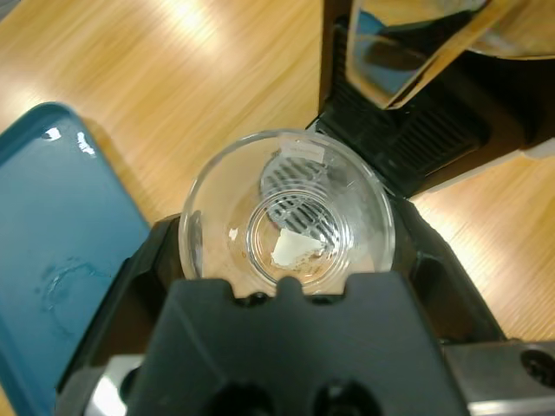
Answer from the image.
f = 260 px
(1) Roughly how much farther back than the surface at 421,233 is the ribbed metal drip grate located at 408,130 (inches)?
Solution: 1.1 inches.
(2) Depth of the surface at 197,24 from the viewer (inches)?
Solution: 8.7 inches.
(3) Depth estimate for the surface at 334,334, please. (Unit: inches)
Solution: 1.8 inches.
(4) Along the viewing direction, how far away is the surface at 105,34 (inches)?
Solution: 8.9 inches.
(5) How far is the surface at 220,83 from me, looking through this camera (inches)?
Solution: 8.4 inches.
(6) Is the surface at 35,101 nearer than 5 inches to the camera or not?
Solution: No.
